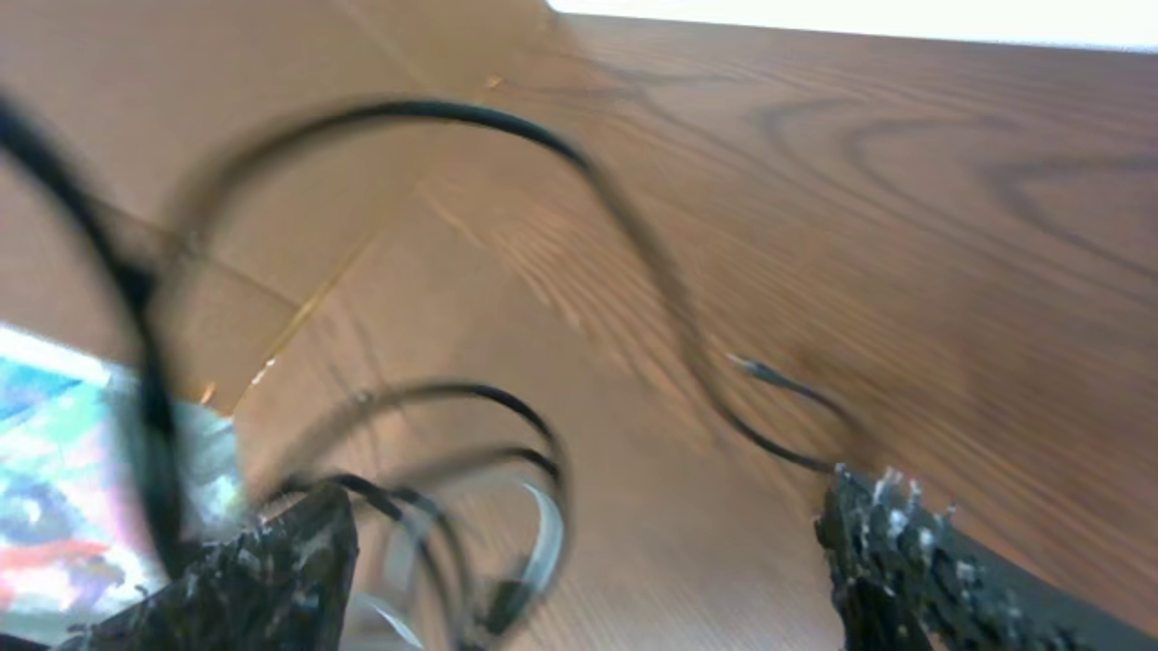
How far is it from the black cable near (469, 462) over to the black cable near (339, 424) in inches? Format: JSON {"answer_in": 9.9}
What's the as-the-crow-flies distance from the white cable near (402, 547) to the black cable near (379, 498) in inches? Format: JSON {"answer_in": 2.9}
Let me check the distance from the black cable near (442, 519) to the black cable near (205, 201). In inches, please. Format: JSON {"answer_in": 22.2}
